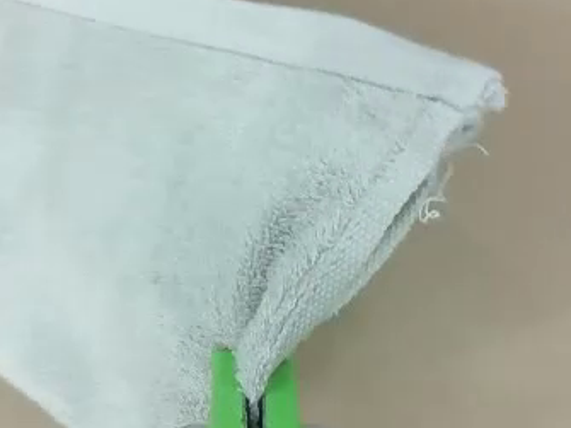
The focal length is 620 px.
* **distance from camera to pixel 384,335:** 284 mm.
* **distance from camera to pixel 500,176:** 272 mm.
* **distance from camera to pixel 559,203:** 280 mm.
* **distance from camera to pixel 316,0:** 243 mm.
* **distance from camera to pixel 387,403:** 294 mm.
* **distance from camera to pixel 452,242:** 277 mm.
